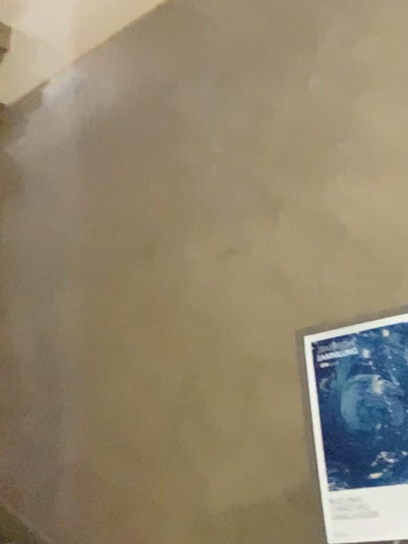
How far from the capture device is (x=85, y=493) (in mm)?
4153

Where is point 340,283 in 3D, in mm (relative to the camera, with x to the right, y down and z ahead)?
(469, 39, 3269)

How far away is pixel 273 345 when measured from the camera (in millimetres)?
3449

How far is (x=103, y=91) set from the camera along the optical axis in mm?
4579

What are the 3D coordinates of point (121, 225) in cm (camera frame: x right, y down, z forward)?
(-37, -21, 427)

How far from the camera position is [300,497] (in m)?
3.20

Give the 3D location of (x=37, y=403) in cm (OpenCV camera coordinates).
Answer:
(-79, 63, 452)

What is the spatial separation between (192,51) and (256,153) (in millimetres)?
689

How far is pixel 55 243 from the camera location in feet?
15.3

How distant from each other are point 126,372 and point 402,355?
1724 millimetres

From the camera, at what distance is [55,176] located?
188 inches

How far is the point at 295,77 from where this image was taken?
359cm

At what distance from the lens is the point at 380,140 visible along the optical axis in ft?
10.6

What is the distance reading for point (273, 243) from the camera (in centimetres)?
353
